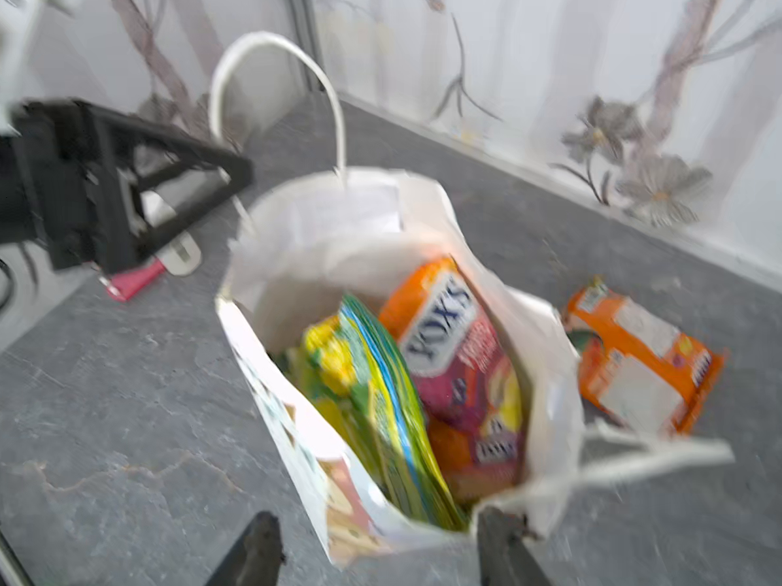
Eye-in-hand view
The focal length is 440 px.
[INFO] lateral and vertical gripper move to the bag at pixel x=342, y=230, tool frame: Left: 2.1 centimetres / down: 3.2 centimetres.
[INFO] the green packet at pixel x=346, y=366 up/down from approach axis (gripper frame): Down: 6.6 centimetres.
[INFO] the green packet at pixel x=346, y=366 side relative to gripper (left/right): Left.
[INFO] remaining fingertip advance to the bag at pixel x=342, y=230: 26.3 centimetres.
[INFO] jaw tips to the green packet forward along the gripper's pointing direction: 14.5 centimetres.
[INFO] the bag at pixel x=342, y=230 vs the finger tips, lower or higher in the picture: Higher.
